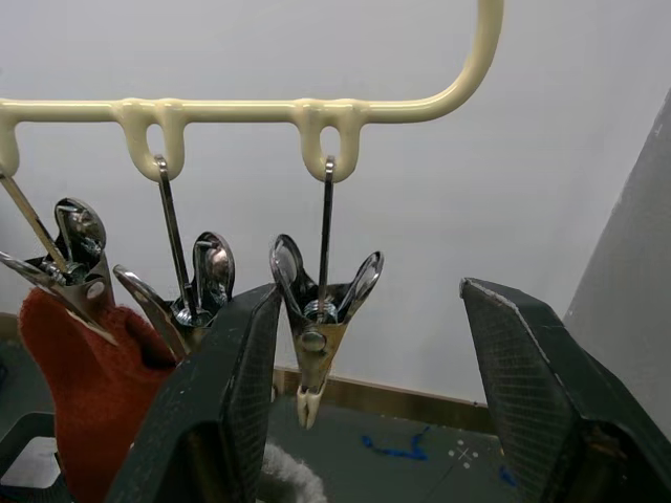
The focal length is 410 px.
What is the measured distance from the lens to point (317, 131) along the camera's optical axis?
119 millimetres

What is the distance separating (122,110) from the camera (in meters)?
0.122

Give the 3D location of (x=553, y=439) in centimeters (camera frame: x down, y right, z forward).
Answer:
(3.1, 3.5, 6.5)

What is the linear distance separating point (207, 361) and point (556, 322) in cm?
6.4

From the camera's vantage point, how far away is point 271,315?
0.094 metres

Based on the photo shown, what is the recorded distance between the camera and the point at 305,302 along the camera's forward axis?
0.405 ft

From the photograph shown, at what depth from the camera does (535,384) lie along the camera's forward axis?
69 millimetres

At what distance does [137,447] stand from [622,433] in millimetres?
71

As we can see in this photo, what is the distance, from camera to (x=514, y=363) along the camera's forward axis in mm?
77

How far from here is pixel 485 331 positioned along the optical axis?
3.66 inches

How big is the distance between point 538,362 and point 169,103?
11.8 centimetres

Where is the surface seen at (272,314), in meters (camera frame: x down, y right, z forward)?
(0.016, -0.015, 0.095)

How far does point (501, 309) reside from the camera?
0.275 feet

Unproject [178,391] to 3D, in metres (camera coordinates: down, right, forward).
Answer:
(0.023, -0.025, 0.064)

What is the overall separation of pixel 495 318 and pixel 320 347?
57mm

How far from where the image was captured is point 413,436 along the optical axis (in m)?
1.037
